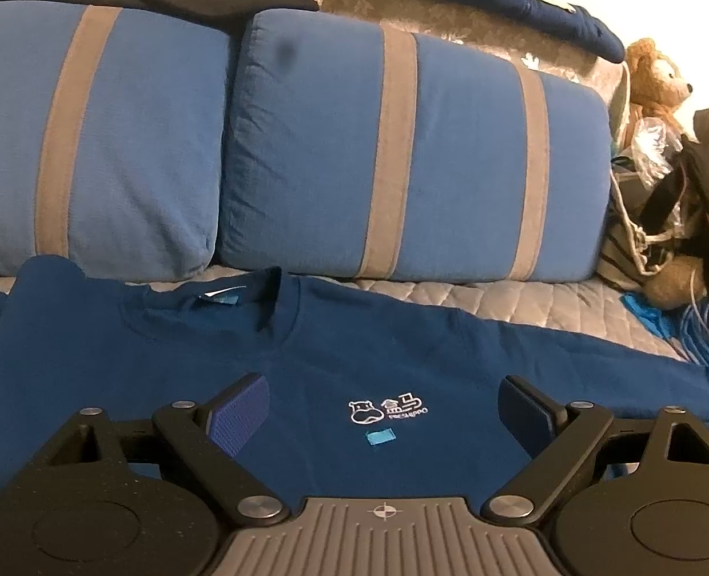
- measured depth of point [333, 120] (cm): 43.3
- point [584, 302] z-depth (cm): 55.7
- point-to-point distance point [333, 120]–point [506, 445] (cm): 36.0
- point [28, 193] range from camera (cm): 32.8
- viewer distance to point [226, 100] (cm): 42.7
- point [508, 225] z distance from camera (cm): 52.5
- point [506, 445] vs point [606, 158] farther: point [606, 158]
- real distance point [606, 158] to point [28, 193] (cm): 78.1
